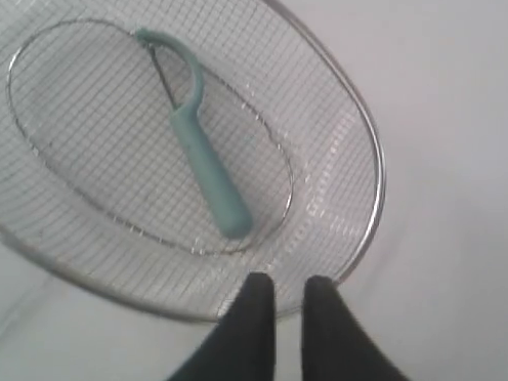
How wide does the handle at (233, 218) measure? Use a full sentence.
Width-wise, the handle at (233, 218) comes in at 0.02 metres.
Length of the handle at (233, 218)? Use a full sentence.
End to end, the handle at (233, 218) spans about 0.10 metres.
